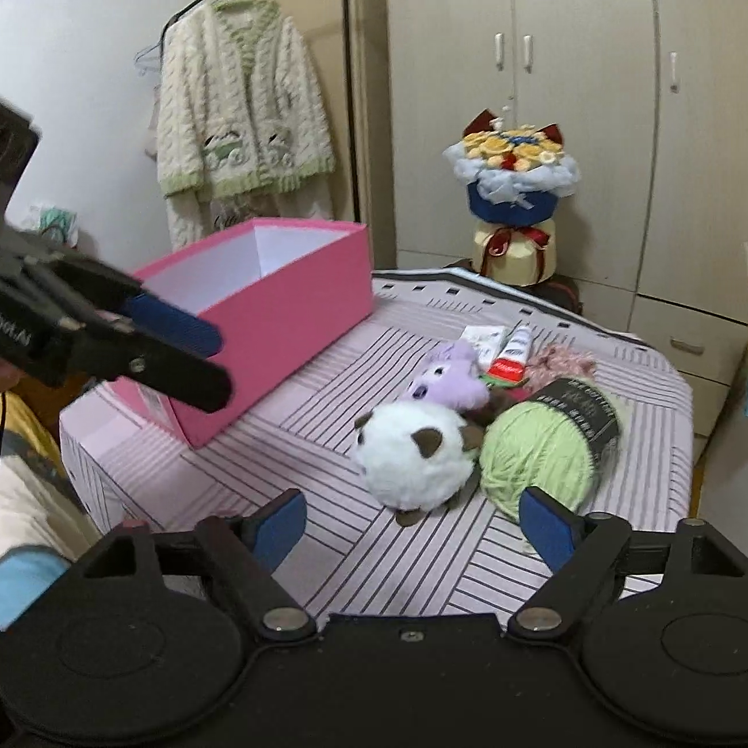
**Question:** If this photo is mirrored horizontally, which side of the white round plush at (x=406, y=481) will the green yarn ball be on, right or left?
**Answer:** left

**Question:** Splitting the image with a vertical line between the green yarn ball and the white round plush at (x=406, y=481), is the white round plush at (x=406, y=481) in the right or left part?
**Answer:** left

